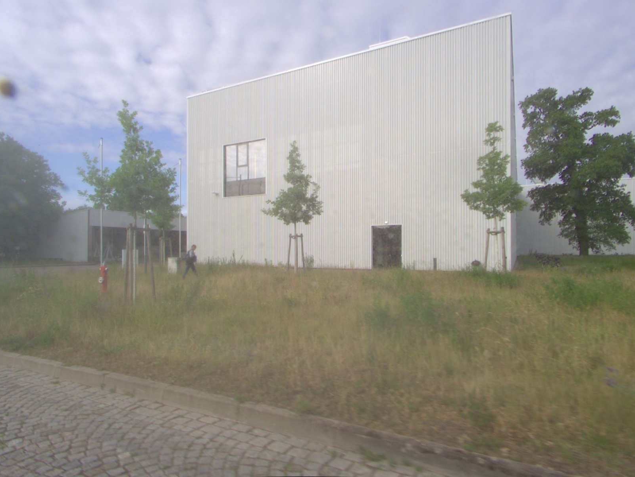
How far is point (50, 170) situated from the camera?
4809 cm

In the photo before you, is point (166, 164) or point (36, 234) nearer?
point (166, 164)

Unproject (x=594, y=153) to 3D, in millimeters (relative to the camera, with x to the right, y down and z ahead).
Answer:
(36473, -10729, 53213)

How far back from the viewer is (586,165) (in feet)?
166

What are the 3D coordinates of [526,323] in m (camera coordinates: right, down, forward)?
(3.10, 1.22, 5.91)

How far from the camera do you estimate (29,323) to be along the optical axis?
21.6ft

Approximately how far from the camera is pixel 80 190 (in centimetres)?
987

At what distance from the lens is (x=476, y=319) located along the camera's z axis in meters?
6.33

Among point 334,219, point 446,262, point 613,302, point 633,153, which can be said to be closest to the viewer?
point 613,302

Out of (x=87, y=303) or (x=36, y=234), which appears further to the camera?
(x=36, y=234)

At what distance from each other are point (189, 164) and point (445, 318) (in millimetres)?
31791

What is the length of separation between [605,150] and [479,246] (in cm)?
3929

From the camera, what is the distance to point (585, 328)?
19.4ft

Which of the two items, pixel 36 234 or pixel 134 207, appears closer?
pixel 134 207

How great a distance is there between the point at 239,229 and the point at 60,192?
32578 mm

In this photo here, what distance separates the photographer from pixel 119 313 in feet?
25.6

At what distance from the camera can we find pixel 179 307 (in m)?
8.27

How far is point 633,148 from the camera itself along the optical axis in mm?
51058

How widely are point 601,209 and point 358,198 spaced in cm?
4288

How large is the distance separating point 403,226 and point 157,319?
787 inches

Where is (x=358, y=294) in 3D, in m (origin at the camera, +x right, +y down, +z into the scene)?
(1.06, 1.42, 10.32)

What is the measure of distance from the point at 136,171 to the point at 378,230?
2068 centimetres

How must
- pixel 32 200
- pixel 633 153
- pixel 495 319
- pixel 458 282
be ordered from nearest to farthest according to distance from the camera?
pixel 495 319
pixel 458 282
pixel 32 200
pixel 633 153
